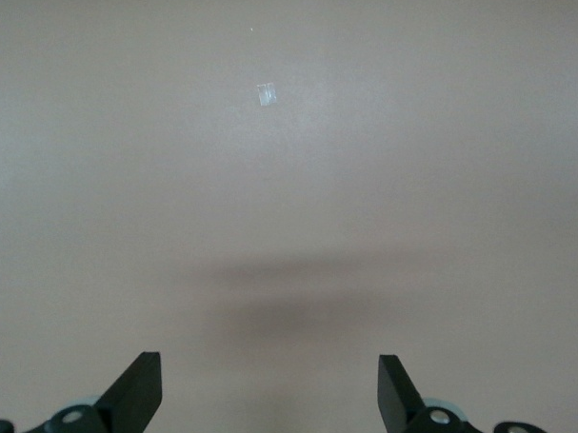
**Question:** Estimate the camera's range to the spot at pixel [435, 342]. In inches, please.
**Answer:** 22.4 in

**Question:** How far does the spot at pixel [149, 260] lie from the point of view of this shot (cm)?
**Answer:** 57.8 cm

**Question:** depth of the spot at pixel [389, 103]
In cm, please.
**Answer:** 53.3 cm

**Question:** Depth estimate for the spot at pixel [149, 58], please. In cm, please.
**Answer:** 54.0 cm

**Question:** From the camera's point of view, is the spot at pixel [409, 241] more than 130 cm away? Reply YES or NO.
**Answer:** NO

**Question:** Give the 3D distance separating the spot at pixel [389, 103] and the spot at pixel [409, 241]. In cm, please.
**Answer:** 20.6 cm

